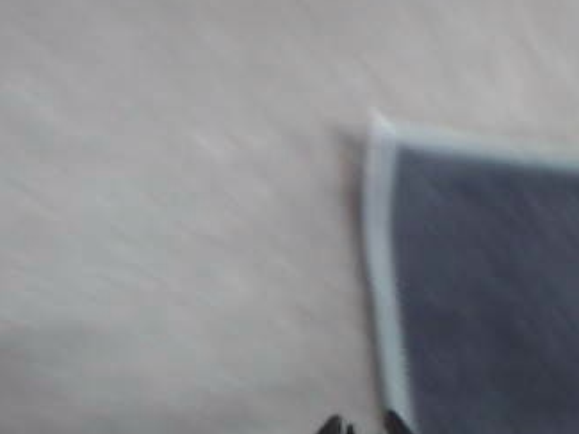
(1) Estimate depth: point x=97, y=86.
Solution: 32.4cm or so.
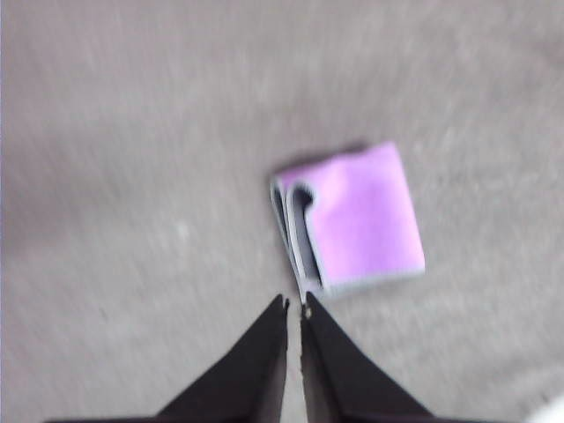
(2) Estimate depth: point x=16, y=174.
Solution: 30.7cm or so.
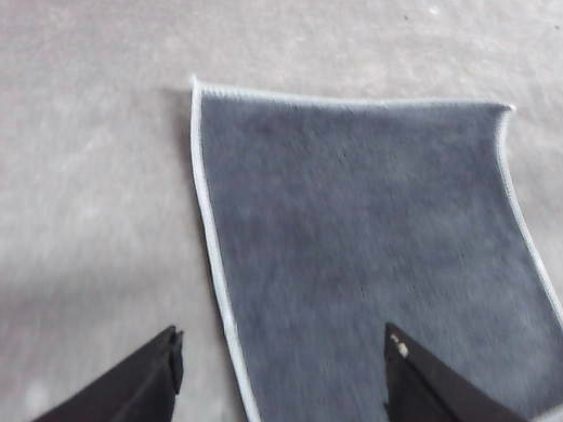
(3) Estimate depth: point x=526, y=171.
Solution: 41.3cm or so.
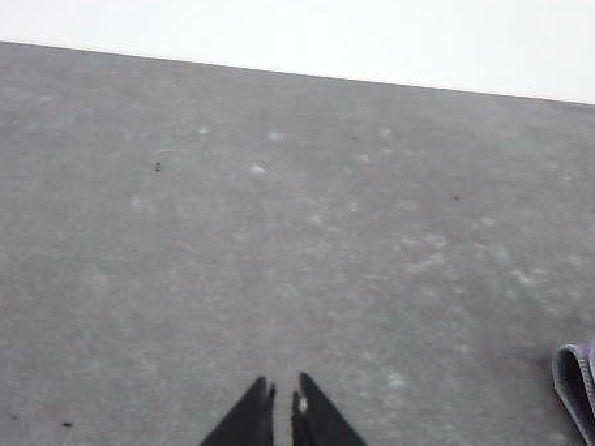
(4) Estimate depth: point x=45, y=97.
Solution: 54.9cm or so.
